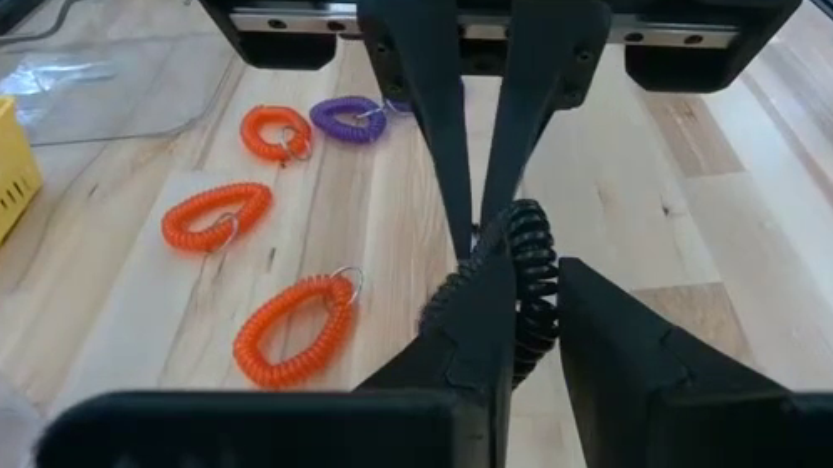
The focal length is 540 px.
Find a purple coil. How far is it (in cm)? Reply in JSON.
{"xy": [353, 104], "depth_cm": 38.3}
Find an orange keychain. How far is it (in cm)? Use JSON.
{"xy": [281, 375], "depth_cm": 24.1}
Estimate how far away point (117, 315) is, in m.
0.277
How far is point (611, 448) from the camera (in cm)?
7.5
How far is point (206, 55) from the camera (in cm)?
45.9
